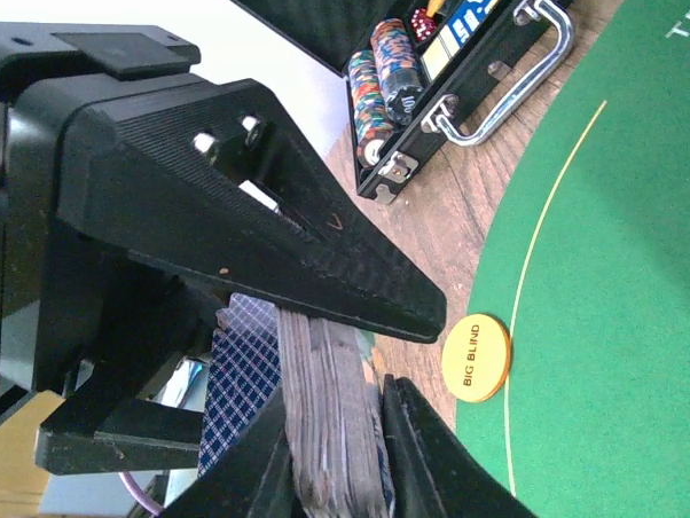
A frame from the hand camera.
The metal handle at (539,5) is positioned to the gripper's right.
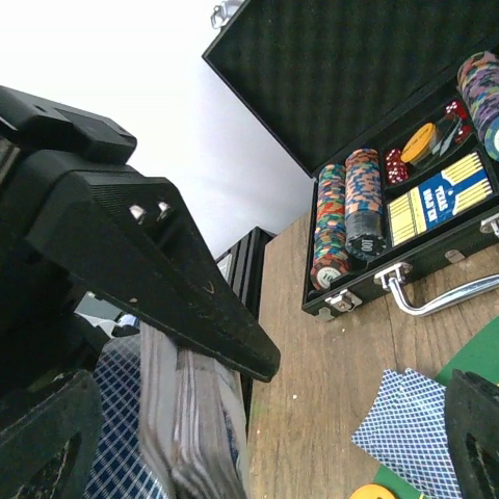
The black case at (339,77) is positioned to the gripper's right.
